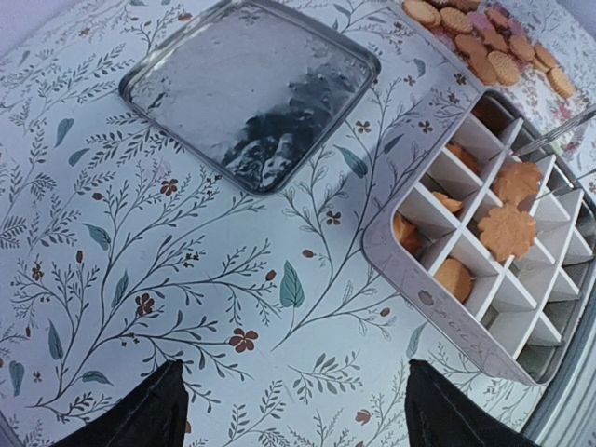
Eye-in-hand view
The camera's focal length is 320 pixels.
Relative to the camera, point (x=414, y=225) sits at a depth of 225 mm.
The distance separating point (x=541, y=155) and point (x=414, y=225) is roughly 152 mm.
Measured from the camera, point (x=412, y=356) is 212 mm away.
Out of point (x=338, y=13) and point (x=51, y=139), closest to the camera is point (x=51, y=139).
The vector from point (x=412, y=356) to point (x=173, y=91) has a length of 293 mm.
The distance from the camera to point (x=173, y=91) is 252 mm.
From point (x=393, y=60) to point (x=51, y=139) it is 346 mm.
